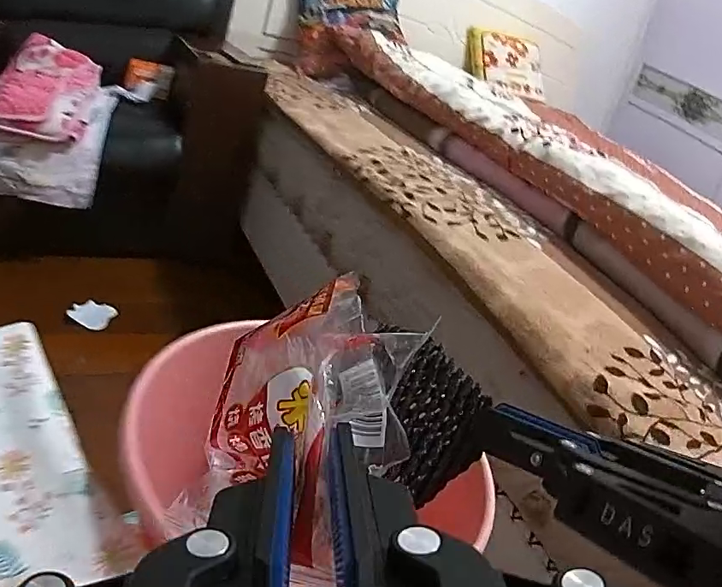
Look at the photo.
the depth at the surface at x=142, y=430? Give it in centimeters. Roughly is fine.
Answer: 26cm
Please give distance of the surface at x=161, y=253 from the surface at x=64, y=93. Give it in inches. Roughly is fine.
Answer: 19in
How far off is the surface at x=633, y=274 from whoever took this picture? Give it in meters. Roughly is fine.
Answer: 0.72m
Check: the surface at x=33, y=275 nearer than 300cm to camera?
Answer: yes
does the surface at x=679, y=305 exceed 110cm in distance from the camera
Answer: no
